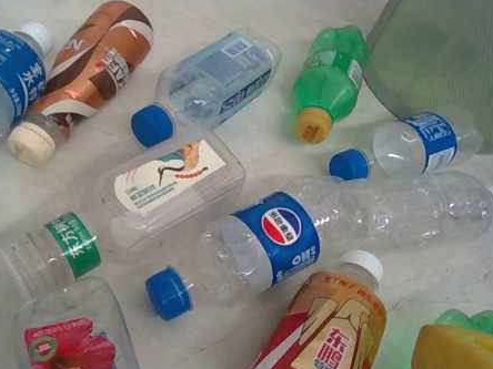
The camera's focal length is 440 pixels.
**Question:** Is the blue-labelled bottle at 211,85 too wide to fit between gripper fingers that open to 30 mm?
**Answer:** Yes

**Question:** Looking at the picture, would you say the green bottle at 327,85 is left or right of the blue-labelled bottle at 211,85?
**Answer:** right

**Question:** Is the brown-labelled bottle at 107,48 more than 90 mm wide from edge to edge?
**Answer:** No

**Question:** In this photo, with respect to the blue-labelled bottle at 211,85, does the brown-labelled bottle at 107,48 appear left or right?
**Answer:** left

